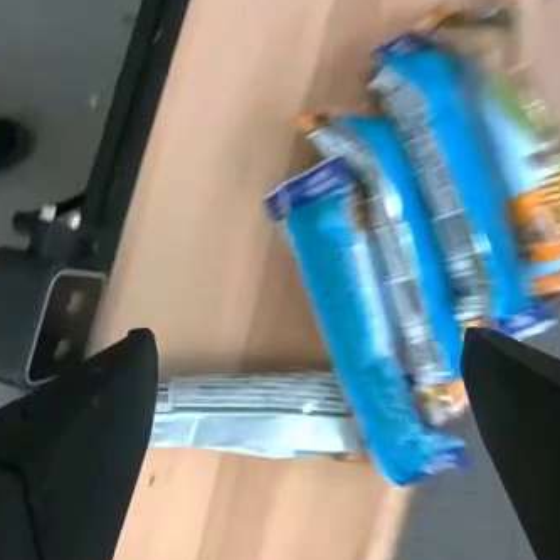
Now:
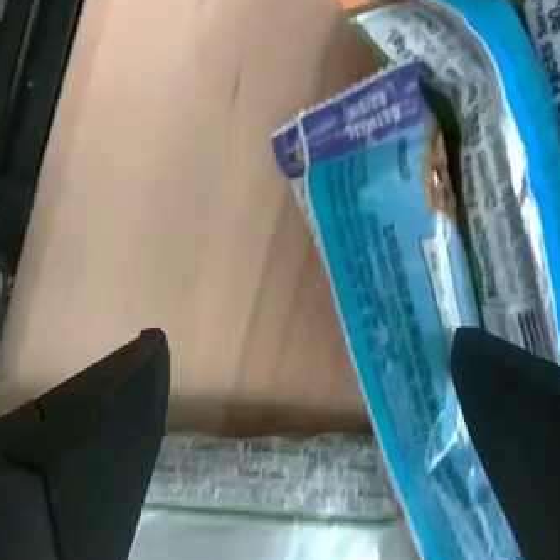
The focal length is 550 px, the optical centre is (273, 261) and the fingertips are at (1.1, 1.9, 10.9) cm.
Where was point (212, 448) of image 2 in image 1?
[237, 377]
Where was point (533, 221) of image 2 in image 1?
[407, 234]
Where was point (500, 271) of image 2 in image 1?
[390, 260]
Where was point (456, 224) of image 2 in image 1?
[367, 237]
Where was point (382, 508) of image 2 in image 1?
[340, 407]
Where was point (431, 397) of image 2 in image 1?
[361, 329]
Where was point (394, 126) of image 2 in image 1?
[333, 188]
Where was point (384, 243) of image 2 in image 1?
[330, 249]
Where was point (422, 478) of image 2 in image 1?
[360, 374]
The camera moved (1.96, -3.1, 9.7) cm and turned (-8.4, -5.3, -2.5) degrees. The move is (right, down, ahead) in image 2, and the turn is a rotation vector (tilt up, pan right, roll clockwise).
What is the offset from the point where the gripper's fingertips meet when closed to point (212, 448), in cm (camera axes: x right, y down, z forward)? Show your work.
Same point in image 1: (237, 377)
Lens distortion: small
With the camera's turn undone = (237, 377) rotated by (8.4, 5.3, 2.5) degrees = (285, 294)
Disparity in y = 294 − 448 = -154 px
Pixels from centre = 294 − 261 = 33 px
Depth = (focal length × move down − pixels from centre × move ahead) / disparity = (550 × (-3.1) − 33 × 9.7) / (-154) = (-1705 − 320.1) / (-154) = -2025.1 / (-154) = 13.1 cm
Right of the camera = (x − centre x) × depth / focal length = (212 − 273) × 13.1 / 550 = -1.5 cm
Down from the camera = (y − centre y) × depth / focal length = (448 − 261) × 13.1 / 550 = 4.5 cm
Offset = (right, down, depth) − fingertips = (-1.5, 4.5, 13.1) − (1.1, 1.9, 10.9) = (-2.6, 2.6, 2.2) cm
Between the fingers? no
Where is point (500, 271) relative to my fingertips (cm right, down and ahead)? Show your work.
Same point in image 1: (390, 260)
Lens distortion: small
With the camera's turn undone = (390, 260) rotated by (8.4, 5.3, 2.5) degrees = (448, 184)
Disparity in y = 184 − 271 = -87 px
Pixels from centre = 184 − 261 = -77 px
Depth = (focal length × move down − pixels from centre × move ahead) / disparity = (550 × (-3.1) − (-77) × 9.7) / (-87) = (-1705 − (-746.9)) / (-87) = -958.1 / (-87) = 11.0 cm
Right of the camera = (x − centre x) × depth / focal length = (500 − 273) × 11.0 / 550 = 4.5 cm
Down from the camera = (y − centre y) × depth / focal length = (271 − 261) × 11.0 / 550 = 0.2 cm
Offset = (right, down, depth) − fingertips = (4.5, 0.2, 11.0) − (1.1, 1.9, 10.9) = (3.4, -1.7, 0.1) cm
Between the fingers? maybe
